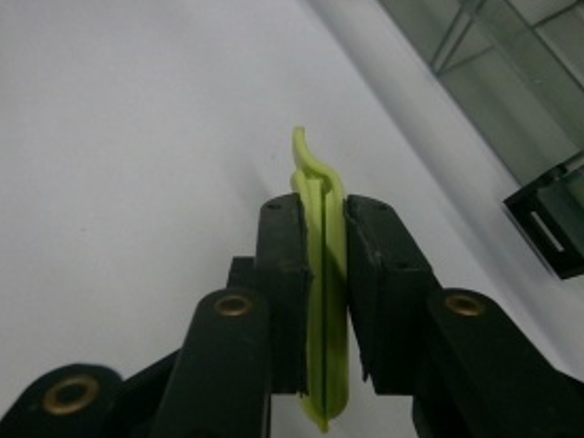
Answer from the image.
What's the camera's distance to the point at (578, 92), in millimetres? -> about 102 millimetres
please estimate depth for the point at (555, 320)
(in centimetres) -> about 12.9 centimetres
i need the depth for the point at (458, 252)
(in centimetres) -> about 13.3 centimetres
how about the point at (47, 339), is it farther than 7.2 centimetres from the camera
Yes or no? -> yes
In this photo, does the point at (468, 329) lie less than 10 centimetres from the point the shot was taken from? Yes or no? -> yes
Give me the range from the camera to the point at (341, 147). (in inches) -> about 5.5 inches
